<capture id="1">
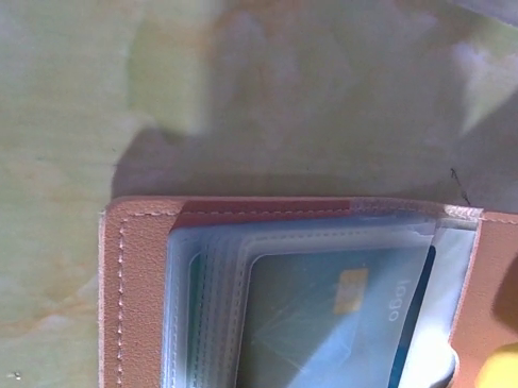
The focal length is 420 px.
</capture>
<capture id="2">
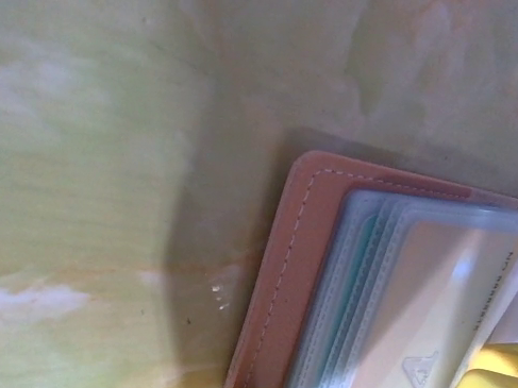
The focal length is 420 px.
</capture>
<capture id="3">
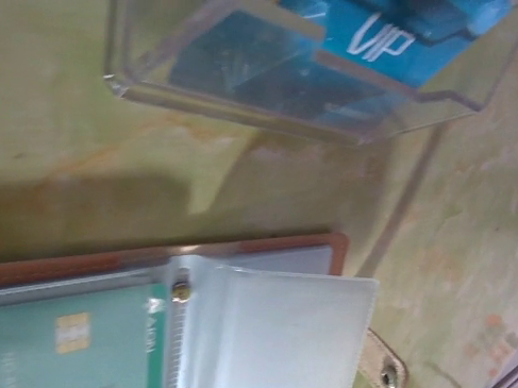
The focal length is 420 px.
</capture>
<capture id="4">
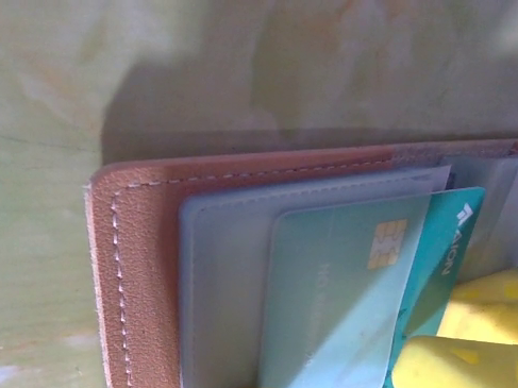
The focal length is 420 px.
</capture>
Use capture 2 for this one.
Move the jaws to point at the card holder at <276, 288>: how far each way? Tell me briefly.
The move is 0.4 cm to the right and 2.6 cm up.
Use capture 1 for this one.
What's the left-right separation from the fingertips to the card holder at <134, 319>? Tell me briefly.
Approximately 2.4 cm to the left.
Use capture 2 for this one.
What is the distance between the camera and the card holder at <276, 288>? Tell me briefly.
Close to 8.4 cm.
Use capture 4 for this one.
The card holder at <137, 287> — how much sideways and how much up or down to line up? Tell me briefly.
Roughly 2.0 cm to the left and 3.3 cm up.
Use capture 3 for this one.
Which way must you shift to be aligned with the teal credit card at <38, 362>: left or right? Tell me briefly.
Left, I think.
